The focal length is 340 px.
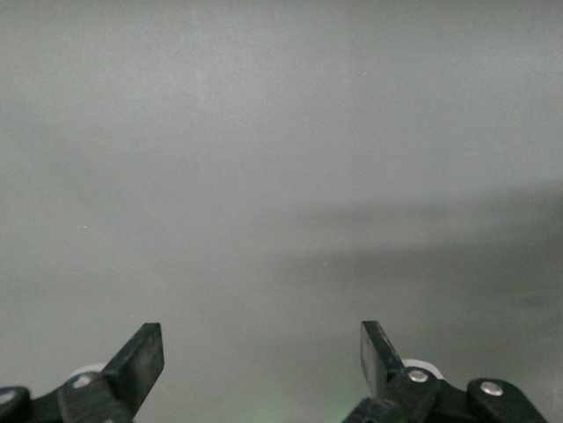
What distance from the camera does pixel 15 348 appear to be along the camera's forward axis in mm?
596

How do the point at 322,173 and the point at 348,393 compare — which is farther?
the point at 348,393

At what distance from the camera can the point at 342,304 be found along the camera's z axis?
565 millimetres

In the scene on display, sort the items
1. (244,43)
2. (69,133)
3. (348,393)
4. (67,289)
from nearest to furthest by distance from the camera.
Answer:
(244,43)
(69,133)
(67,289)
(348,393)

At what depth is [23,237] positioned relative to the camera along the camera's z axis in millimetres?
546

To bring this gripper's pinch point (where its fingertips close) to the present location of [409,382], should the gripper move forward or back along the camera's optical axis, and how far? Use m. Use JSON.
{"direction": "back", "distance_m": 0.062}

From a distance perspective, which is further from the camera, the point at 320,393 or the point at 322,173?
the point at 320,393

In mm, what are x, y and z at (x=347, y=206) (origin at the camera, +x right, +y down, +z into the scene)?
(96, -13, 525)

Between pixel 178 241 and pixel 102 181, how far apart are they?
14.8 cm

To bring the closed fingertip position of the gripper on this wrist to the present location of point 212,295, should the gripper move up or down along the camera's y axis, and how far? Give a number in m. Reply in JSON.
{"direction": "down", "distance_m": 0.071}

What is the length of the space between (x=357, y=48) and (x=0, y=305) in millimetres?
708

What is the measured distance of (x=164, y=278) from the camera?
560 mm

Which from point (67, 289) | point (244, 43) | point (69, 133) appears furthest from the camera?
point (67, 289)

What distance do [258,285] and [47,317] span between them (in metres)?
0.369

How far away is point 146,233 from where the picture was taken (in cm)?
54.1

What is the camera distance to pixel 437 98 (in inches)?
19.07

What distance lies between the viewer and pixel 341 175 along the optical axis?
0.514 m

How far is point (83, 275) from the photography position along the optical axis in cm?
56.1

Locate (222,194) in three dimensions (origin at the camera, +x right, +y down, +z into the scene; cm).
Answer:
(-9.5, -3.2, 52.4)

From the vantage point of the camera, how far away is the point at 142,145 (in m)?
0.509

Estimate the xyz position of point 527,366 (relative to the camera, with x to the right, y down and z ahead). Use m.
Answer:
(0.421, 0.261, 0.585)

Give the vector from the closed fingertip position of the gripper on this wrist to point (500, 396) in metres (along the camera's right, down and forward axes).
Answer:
(0.069, -0.013, -0.072)

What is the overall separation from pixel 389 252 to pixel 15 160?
59.6cm

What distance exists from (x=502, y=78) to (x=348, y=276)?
36.3 cm

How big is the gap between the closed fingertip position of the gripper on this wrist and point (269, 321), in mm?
427

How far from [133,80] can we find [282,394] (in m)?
0.570

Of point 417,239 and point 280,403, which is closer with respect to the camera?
point 417,239
